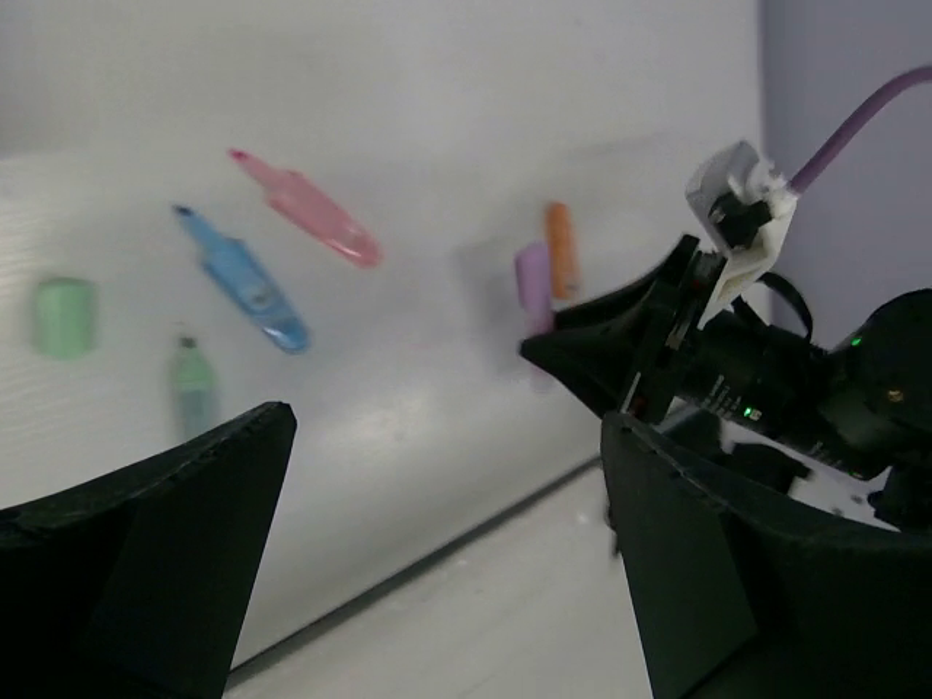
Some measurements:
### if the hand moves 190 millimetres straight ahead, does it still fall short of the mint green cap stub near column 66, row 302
no

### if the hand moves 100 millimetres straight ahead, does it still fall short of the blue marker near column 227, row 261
yes

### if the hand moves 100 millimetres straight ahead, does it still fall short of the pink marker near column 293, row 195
yes

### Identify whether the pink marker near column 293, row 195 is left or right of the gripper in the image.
left

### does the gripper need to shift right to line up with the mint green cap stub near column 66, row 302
no

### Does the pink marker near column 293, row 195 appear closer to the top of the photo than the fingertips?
yes

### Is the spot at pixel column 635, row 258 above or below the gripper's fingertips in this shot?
above

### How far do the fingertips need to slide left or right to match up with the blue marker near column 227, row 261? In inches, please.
left 5.5 inches

